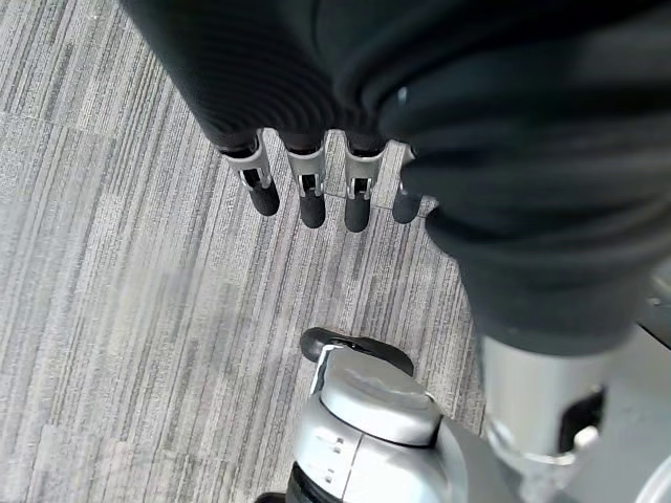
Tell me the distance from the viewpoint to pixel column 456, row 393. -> 56.6 cm
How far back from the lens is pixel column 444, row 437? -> 21.1 cm
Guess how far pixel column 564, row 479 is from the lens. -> 13.8 cm
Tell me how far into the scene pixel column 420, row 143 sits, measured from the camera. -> 5.3 cm
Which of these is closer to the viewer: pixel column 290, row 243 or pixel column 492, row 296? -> pixel column 492, row 296
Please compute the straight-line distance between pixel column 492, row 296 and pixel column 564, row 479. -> 13.0 cm
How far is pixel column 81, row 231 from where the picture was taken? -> 56.6 cm
